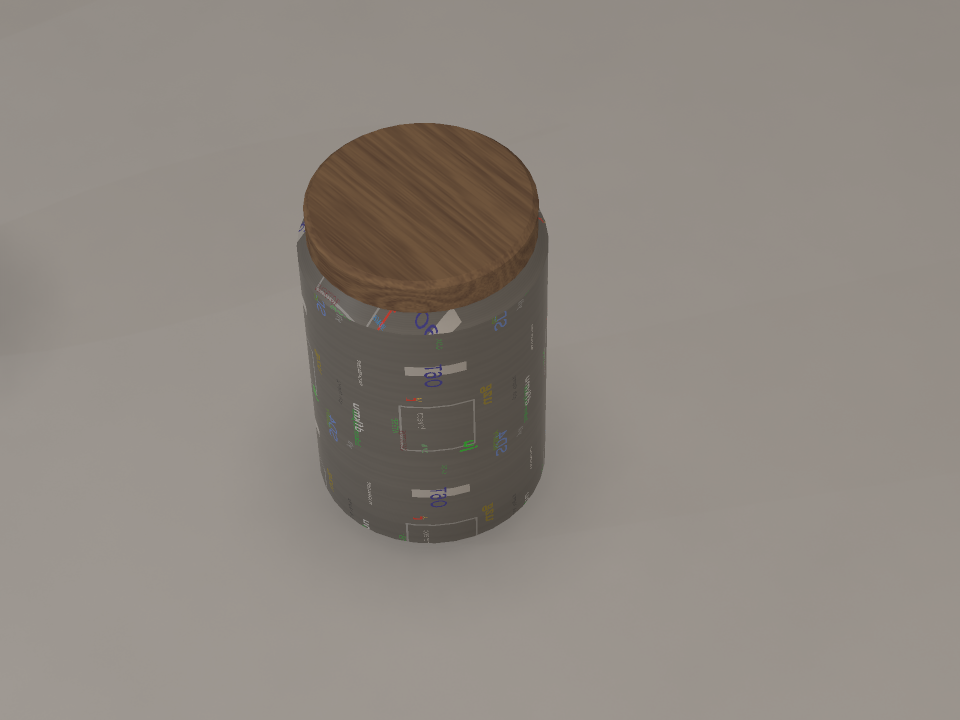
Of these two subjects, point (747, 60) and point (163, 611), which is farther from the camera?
point (747, 60)

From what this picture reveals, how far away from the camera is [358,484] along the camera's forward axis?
0.792 meters

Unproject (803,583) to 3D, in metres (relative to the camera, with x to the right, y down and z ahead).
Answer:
(0.117, 0.081, 0.798)

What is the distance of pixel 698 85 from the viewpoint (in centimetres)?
97.6

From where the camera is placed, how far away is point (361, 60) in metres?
0.990

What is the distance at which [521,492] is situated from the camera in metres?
0.808

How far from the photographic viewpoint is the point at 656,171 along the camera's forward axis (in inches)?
37.02

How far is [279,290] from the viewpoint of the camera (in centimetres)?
89.7

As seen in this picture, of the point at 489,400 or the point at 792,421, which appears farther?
the point at 792,421

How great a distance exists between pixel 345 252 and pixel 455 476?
0.340 feet

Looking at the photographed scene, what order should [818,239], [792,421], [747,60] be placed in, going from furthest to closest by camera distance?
1. [747,60]
2. [818,239]
3. [792,421]

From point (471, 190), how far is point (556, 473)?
0.144m

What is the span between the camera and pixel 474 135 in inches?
29.61

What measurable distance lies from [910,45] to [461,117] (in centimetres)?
20.7

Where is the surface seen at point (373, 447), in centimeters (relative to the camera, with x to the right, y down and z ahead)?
(-3.7, 3.1, 77.0)

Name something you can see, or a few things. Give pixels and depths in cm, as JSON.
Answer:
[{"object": "jar", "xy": [426, 330], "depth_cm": 71.9}]

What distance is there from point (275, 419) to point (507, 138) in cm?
18.2

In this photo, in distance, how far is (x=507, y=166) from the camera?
29.20 inches
